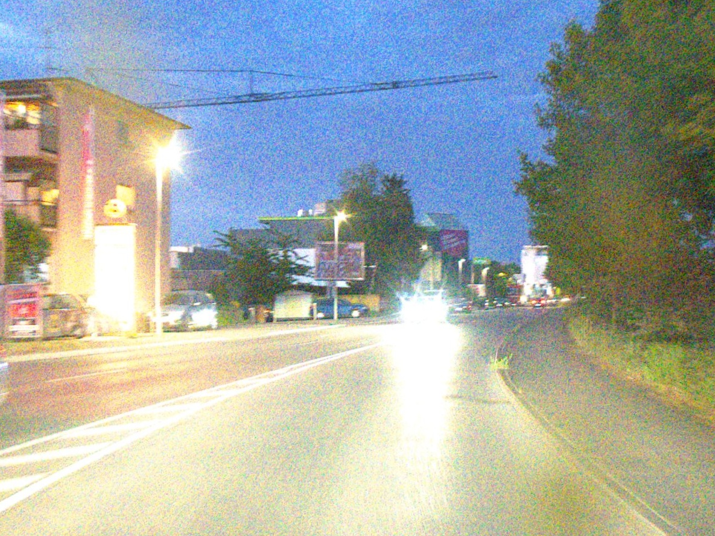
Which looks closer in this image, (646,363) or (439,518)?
(439,518)

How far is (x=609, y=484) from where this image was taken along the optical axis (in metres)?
7.55

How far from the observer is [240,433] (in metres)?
10.3

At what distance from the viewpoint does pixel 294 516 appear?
6.50 meters

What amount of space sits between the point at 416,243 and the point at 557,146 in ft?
157

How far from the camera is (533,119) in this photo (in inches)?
966

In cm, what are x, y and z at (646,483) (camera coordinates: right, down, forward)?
(218, 155, 744)

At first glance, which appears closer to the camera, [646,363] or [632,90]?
[632,90]

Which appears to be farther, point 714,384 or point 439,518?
point 714,384

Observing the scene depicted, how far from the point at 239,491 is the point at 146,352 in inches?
699

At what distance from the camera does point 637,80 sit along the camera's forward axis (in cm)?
1230

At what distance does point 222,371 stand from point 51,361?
15.7 ft

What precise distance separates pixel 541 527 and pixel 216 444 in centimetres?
389

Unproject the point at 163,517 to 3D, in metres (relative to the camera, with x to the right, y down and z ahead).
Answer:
(-1.30, 1.59, 6.43)

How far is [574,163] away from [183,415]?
23.3 m

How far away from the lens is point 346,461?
870cm

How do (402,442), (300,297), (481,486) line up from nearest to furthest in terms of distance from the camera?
(481,486), (402,442), (300,297)

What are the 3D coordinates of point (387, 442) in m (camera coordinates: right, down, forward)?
(0.29, 1.68, 9.80)

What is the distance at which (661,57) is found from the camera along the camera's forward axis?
37.3 ft

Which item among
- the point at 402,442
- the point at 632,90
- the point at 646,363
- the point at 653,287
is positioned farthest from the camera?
the point at 653,287

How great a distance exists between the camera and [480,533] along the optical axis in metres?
6.19

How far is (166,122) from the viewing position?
50.6 metres

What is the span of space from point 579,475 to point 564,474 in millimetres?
126
